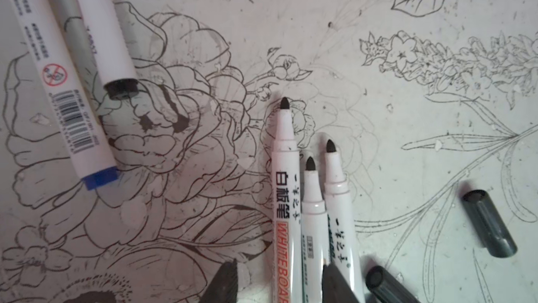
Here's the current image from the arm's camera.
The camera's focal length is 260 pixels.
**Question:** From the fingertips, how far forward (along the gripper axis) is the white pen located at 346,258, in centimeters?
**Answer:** 2.5 centimeters

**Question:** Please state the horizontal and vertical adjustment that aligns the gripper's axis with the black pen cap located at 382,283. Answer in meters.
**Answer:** right 0.054 meters; down 0.037 meters

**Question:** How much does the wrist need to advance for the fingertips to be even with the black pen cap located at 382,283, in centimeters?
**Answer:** 2.4 centimeters

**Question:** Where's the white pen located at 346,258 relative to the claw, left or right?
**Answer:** right

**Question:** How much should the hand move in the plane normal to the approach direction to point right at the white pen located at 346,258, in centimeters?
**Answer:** right 3.4 centimeters; down 2.2 centimeters

